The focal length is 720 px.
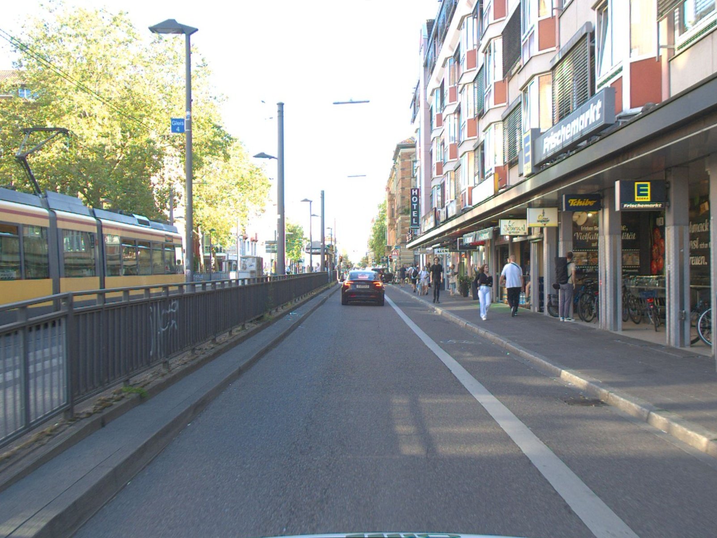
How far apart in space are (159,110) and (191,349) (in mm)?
45002

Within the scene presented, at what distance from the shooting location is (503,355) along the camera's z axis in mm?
14358

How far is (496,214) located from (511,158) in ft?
10.3

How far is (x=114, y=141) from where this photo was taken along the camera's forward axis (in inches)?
2341

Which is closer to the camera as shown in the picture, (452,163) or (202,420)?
(202,420)

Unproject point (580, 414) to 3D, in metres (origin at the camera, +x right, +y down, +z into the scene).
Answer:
(2.45, 1.52, 7.97)

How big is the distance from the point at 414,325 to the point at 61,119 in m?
38.2

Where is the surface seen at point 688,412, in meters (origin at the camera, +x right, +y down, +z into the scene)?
(3.42, 1.42, 7.49)

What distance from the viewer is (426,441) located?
6.62m

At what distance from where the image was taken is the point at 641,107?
1328 cm

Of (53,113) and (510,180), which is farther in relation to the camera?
(53,113)

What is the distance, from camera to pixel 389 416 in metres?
7.79

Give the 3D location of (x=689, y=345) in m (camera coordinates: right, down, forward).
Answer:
(5.73, 1.27, 12.48)

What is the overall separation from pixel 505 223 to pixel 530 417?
19135mm

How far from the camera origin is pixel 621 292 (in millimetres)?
17602

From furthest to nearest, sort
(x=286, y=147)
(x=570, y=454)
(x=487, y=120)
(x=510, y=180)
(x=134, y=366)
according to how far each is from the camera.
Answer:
1. (x=487, y=120)
2. (x=510, y=180)
3. (x=286, y=147)
4. (x=134, y=366)
5. (x=570, y=454)

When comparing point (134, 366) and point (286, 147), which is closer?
point (134, 366)

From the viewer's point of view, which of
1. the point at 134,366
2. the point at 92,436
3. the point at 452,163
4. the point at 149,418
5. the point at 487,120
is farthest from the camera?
the point at 452,163

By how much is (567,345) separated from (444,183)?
30307mm

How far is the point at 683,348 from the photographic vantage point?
1252 cm

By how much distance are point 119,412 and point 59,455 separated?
1.30 metres

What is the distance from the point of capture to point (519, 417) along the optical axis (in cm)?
788

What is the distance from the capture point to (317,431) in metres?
6.94
